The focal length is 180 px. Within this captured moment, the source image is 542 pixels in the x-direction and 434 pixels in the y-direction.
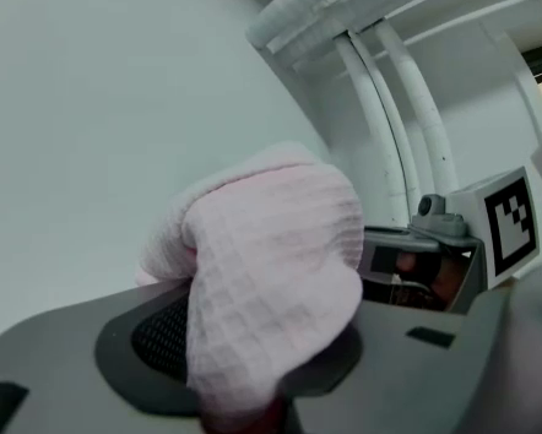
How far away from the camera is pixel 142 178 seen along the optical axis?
291 millimetres

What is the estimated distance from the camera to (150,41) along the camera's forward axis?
293mm

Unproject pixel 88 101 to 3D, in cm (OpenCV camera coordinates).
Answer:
(-33.9, -22.0, 20.1)

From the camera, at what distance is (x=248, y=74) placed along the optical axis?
59.4cm

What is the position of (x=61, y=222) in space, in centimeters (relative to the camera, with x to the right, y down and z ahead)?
(-32.2, 2.1, 17.7)

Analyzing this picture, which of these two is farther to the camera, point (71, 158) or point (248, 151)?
point (248, 151)

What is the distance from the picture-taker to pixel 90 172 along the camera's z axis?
21.4 centimetres

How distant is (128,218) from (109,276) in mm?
107

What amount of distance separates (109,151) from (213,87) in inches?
14.53

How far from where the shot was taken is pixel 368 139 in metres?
0.91

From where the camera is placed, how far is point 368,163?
0.92m

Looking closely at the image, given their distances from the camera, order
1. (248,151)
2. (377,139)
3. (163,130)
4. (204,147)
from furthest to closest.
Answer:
(377,139) → (248,151) → (204,147) → (163,130)

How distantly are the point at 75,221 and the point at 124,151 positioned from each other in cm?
15.9

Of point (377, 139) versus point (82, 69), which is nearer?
point (82, 69)

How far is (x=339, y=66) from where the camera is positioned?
925 millimetres

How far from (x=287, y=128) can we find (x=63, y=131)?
745 mm

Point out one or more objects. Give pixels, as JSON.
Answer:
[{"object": "cloth", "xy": [263, 274]}]

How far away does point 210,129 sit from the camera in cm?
42.7
